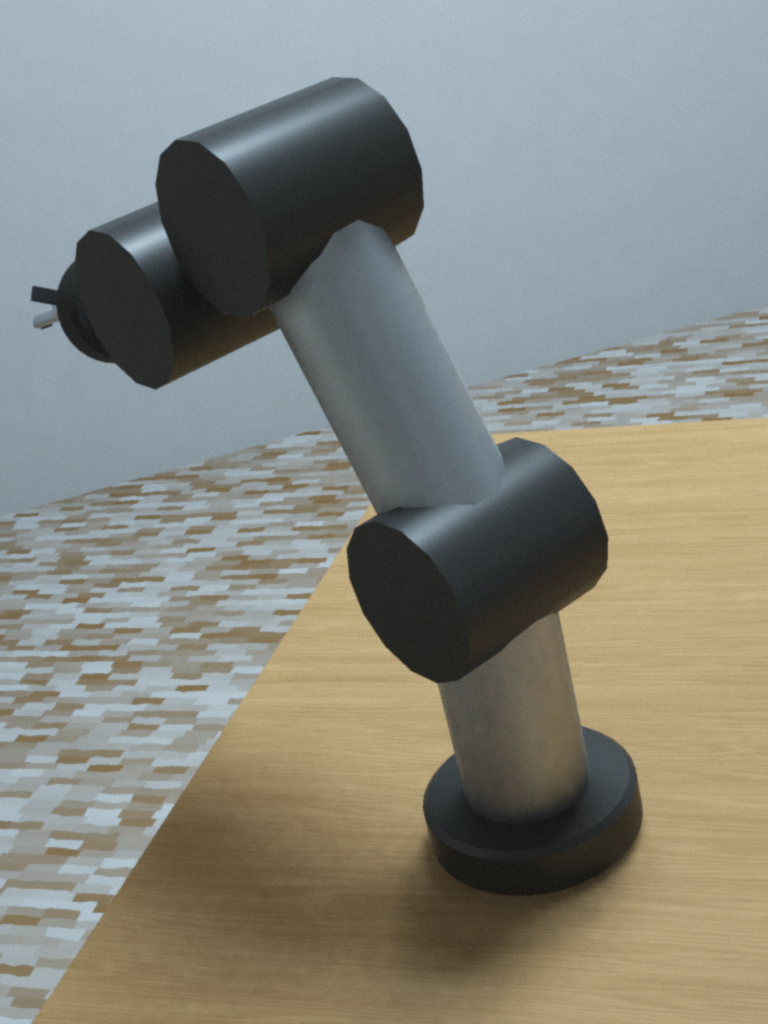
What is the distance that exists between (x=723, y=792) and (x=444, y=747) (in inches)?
7.99

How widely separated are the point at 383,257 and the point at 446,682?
0.820 feet

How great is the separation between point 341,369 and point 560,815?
0.997 ft

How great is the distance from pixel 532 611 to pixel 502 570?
38 millimetres

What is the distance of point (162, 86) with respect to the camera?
3.587 metres

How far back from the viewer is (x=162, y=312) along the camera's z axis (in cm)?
91.7

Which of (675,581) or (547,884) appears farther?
(675,581)

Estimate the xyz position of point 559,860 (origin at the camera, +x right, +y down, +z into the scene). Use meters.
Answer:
(0.104, 0.206, 0.931)

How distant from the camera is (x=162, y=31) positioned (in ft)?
11.607

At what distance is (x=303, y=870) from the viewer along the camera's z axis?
1.016m

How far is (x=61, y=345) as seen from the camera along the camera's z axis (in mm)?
3796

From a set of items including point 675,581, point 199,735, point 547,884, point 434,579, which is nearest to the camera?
point 434,579

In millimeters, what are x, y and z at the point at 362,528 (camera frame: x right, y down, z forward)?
(-12, 9, 887)

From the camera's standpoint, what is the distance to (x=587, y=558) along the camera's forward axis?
0.900 metres

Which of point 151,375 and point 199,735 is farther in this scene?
point 199,735

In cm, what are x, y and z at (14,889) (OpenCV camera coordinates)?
(-60.5, 61.8, 258.5)

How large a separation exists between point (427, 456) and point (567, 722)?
19.2 cm

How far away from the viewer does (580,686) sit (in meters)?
1.130

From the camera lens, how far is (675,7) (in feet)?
12.188

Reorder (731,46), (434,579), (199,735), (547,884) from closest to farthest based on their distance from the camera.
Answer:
(434,579), (547,884), (199,735), (731,46)

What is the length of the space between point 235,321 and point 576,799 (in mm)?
356

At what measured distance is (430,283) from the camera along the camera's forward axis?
3.892 metres

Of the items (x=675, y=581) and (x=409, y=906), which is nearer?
(x=409, y=906)
